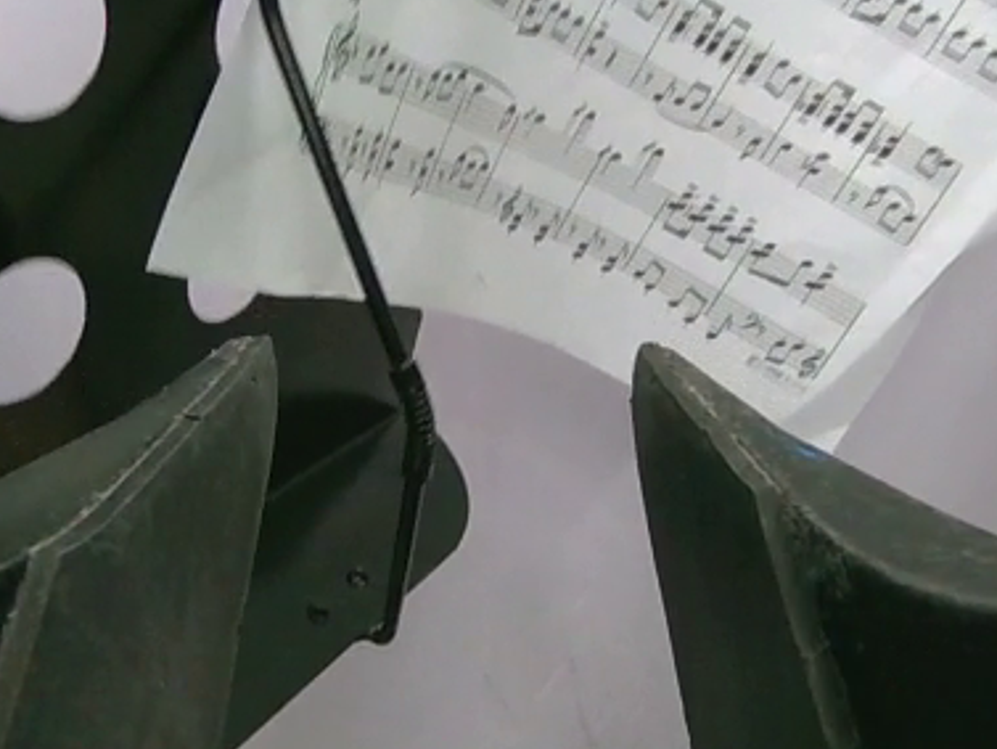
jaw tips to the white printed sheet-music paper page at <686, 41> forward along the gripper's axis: 10.3 cm
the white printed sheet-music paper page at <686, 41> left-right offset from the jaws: right 5.2 cm
